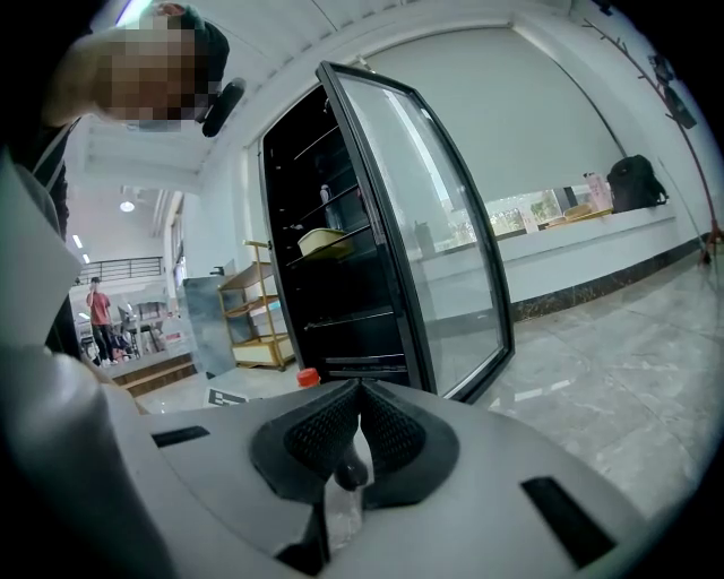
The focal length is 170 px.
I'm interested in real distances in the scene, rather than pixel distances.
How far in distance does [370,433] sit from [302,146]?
882 millimetres

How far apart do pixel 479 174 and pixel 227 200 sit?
235.0 centimetres

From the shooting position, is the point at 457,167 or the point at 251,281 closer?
the point at 457,167

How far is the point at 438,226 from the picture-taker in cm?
35.6

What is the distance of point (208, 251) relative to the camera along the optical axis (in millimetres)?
1808

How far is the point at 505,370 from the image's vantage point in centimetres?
36.4

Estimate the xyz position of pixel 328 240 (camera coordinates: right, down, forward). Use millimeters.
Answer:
(-87, -136, 439)

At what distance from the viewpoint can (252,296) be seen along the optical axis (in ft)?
4.62

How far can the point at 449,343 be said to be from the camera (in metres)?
0.33

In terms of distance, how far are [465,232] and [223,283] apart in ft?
5.69

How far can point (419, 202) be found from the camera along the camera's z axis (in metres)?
0.34

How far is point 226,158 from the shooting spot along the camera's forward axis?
5.013ft

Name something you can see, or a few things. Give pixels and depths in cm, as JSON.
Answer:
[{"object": "fridge door", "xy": [436, 239], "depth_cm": 34.5}]

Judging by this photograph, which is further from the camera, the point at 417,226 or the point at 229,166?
the point at 229,166

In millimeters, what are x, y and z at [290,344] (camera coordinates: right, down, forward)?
(-460, 344, 1032)

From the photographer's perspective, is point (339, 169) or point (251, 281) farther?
point (251, 281)

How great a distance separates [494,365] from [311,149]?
2.994 ft

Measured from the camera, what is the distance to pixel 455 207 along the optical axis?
1.332ft
